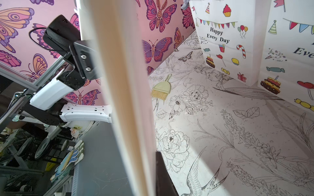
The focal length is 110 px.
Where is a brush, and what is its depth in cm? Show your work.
Position in the image: (161, 89)
Edge pixels: (156, 98), (171, 76)
Apparent size = √((171 - 156)² + (98 - 76)²) = 27 px
Actual size ≈ 14.6 cm
Depth = focal length × actual size / apparent size = 110 × 14.6 / 27 = 59.5 cm
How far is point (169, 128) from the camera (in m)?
0.463
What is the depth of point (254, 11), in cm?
21.7
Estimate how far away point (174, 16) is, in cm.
72.5
